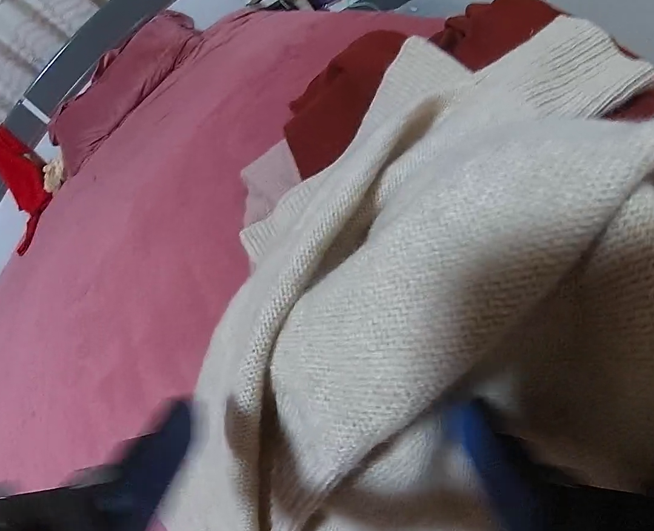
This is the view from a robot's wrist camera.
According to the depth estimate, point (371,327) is 10.2cm from the camera.
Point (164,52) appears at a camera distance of 108.3cm.
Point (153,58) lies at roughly 108.3cm from the camera.
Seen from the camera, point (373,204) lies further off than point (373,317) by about 2.6cm.
